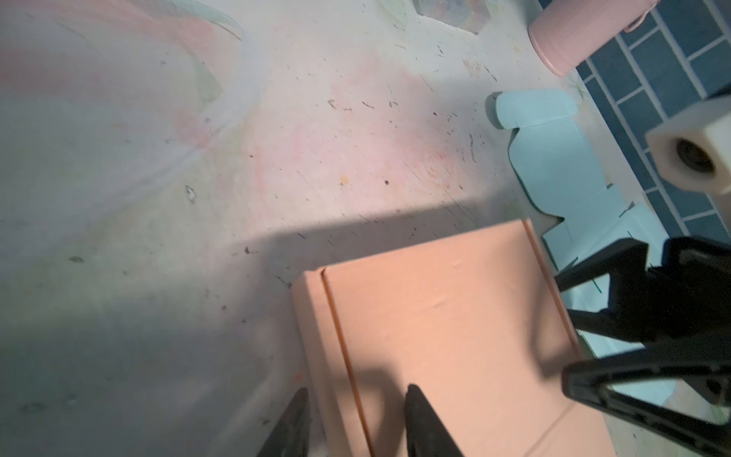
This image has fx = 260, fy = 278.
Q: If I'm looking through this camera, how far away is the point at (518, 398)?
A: Close to 126 millimetres.
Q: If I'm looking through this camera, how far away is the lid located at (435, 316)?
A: Close to 117 millimetres.
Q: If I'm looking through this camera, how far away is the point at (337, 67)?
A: Close to 193 millimetres.
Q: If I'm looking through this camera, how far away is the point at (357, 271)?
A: Close to 105 millimetres.
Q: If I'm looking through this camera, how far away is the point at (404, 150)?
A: Close to 200 millimetres.
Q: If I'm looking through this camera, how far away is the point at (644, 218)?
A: Close to 375 millimetres.
